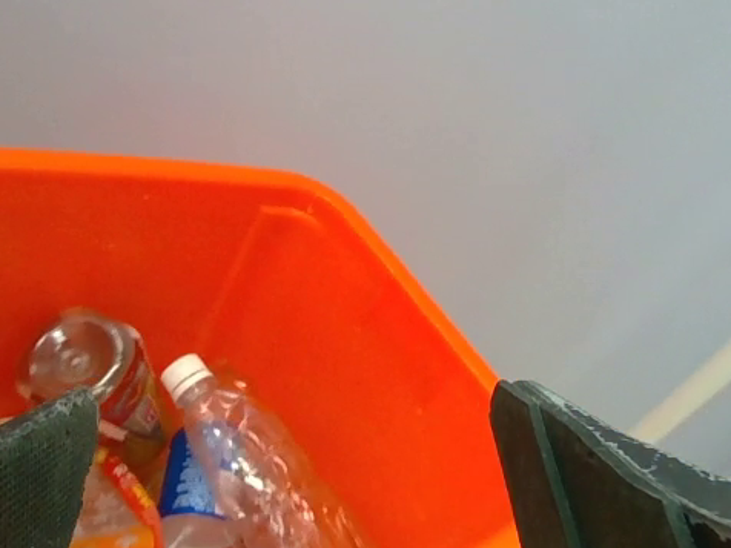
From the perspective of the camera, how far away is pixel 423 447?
0.421 meters

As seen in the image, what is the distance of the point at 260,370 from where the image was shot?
1.720 feet

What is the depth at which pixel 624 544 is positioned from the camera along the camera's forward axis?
0.087 m

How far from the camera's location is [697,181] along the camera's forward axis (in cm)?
63.6

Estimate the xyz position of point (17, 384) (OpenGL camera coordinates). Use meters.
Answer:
(-0.209, -0.066, -0.386)

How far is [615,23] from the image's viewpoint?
53.7 centimetres

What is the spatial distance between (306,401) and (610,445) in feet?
1.327

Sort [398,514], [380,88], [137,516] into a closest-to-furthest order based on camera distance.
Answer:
[137,516]
[398,514]
[380,88]

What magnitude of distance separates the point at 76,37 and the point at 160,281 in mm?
202

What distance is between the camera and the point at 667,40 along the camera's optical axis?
550mm

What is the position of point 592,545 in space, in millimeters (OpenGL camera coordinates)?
(33, -40, -98)

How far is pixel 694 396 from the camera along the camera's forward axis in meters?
0.553

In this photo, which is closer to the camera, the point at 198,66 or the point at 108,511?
the point at 108,511

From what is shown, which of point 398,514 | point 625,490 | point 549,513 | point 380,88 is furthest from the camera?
point 380,88

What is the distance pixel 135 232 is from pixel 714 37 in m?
0.485

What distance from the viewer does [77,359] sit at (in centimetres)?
39.0

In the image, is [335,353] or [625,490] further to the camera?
[335,353]

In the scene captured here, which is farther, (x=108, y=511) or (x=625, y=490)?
(x=108, y=511)

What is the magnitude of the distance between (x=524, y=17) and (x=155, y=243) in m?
0.334

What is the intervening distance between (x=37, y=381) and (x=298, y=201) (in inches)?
8.30

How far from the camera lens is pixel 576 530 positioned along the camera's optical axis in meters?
0.104

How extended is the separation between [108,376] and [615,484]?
1.155 ft

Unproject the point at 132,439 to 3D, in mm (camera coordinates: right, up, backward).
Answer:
(-157, -112, -436)
